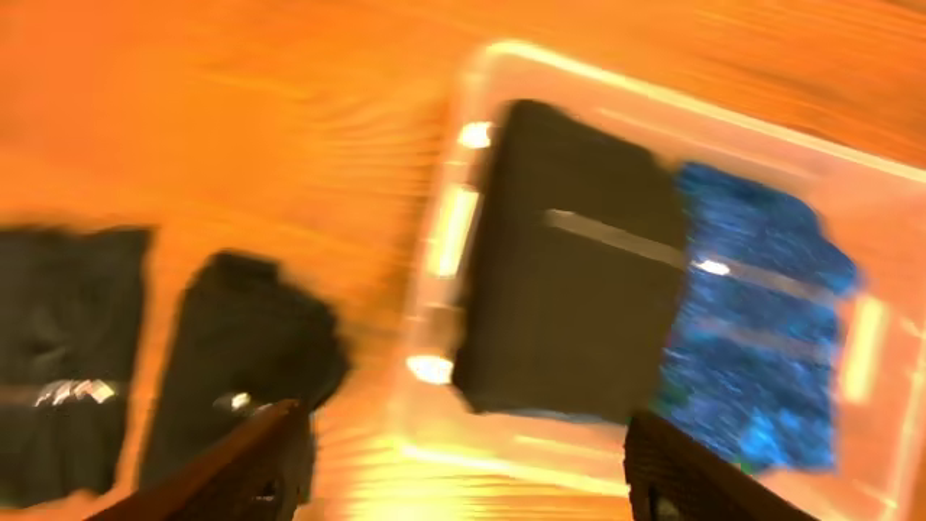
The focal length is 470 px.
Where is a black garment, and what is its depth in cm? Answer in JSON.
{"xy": [573, 274], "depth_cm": 32.0}
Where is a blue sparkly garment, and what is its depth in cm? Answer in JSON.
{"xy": [754, 342], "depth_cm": 34.9}
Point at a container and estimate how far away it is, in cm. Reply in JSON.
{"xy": [863, 190], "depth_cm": 36.2}
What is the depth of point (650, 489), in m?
0.082
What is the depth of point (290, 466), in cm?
8.7
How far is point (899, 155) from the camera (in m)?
0.494
